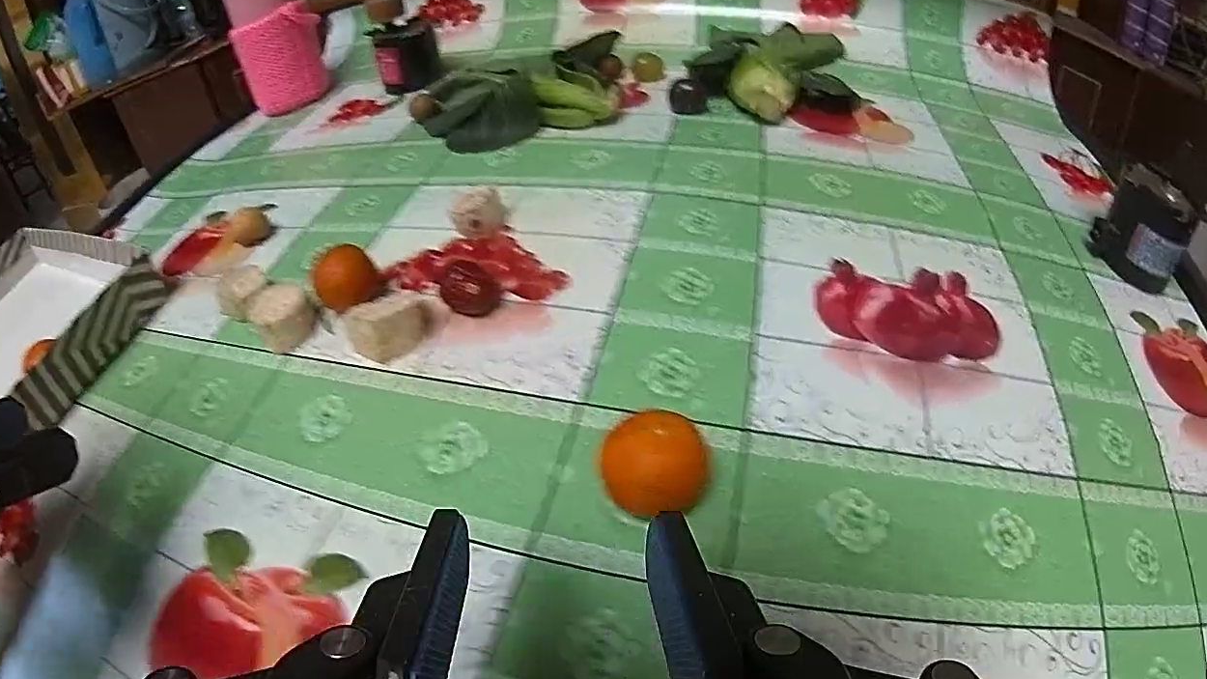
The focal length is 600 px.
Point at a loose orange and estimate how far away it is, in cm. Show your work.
Location: (655, 461)
Endpoints: (598, 473), (711, 452)
Span in pixels = √((711 − 598)² + (473 − 452)²) = 115 px
True span ≈ 3.3 cm
Distance = focal length × true span ÷ span in pixels = 600 × 3.3 ÷ 115 = 17.2 cm
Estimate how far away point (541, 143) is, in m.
0.35
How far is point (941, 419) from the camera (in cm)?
18.1
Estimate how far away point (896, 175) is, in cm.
28.9
